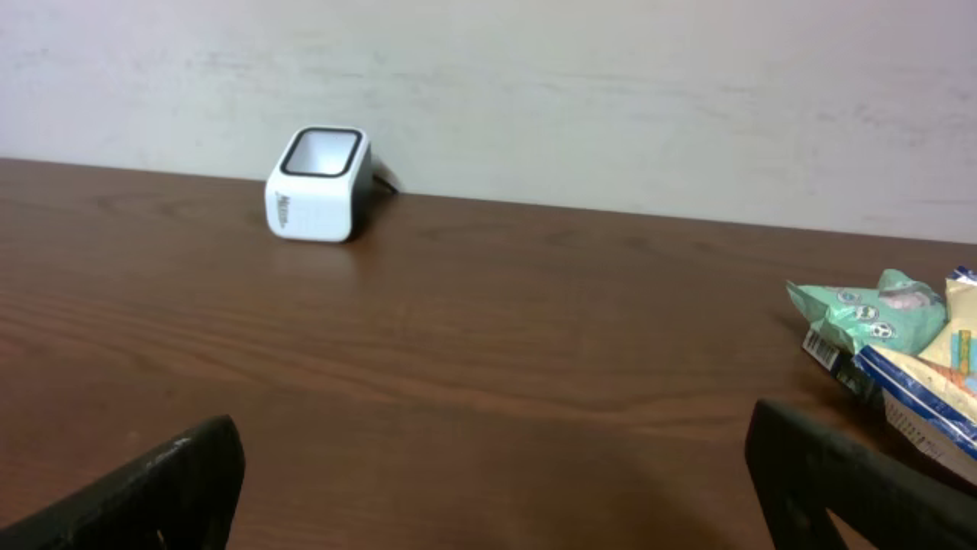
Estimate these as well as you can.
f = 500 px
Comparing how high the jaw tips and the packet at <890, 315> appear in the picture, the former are lower.
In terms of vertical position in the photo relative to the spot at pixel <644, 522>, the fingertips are further up.
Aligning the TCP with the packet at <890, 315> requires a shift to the right.
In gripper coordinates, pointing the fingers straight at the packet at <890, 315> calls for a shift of 282 mm to the right and 98 mm down.
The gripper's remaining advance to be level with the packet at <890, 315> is 230 mm.
